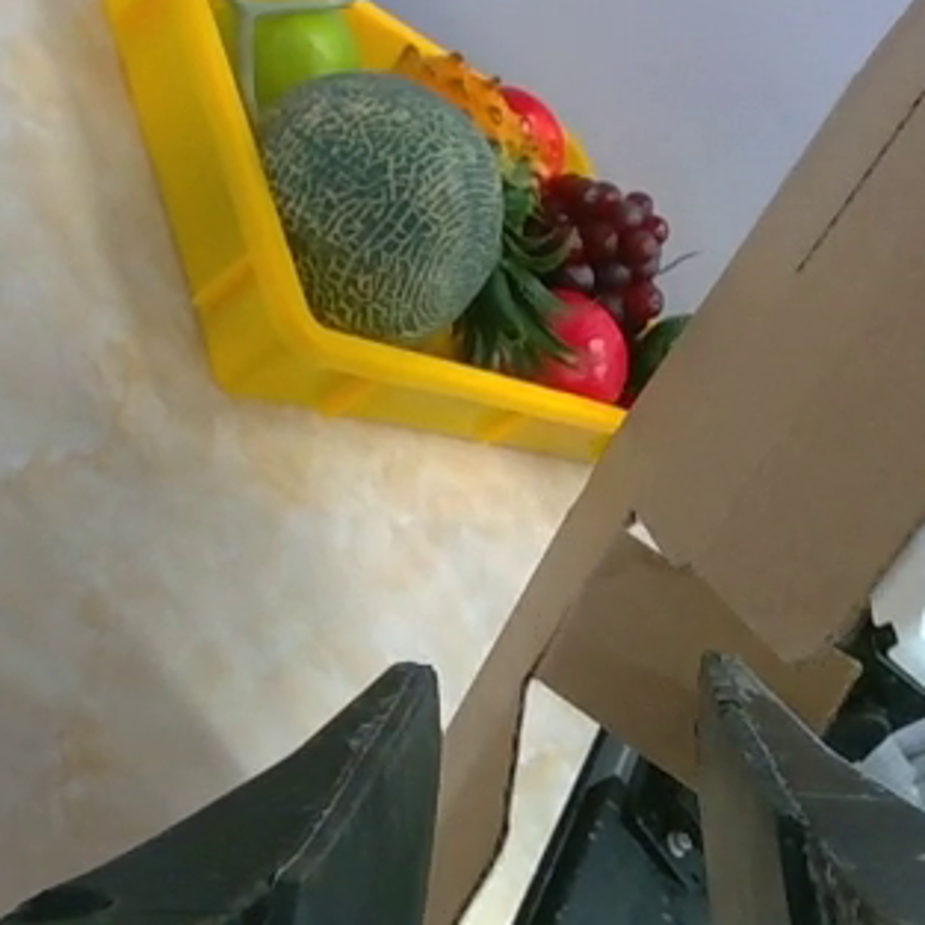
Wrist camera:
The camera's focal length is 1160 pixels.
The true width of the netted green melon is 9.3 centimetres.
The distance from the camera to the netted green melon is 45.8 centimetres.
